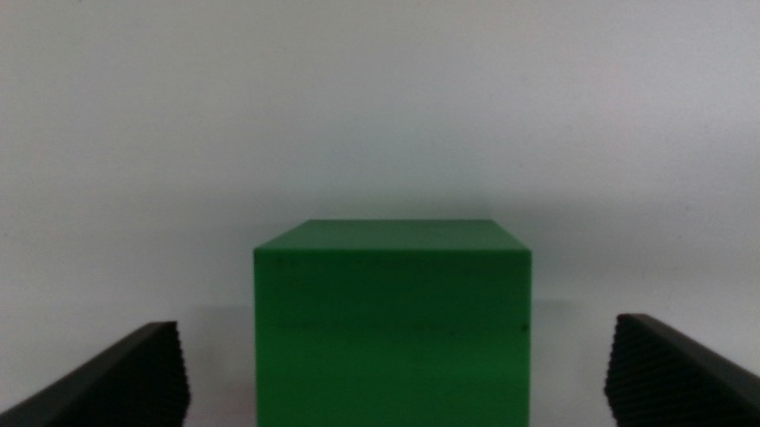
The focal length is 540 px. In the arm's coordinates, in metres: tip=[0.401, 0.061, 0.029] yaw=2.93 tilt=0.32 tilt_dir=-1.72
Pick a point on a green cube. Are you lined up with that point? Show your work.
Green cube: pixel (392, 320)
Spot straight below the gripper: (405, 361)
Error right in the picture: about -0.003 m
Error up in the picture: about 0.014 m
Picture right, in the arm's axes = (cos(yaw), sin(yaw)) = (cos(2.93), sin(2.93)) = (-0.978, 0.210)
Picture up, in the arm's axes = (-sin(yaw), cos(yaw)) = (-0.210, -0.978)
Move = error right * picture right + error up * picture up = -0.003 * (-0.978, 0.210) + 0.014 * (-0.210, -0.978) = (0.000, -0.014) m
Target = tip + move = (0.401, 0.061) + (0.000, -0.014) = (0.401, 0.047) m
Distance to move = sqrt(0.000^2 + (-0.014)^2) = 0.014 m
Lined up (within 0.02 m)? 0.014 < 0.02, so yes
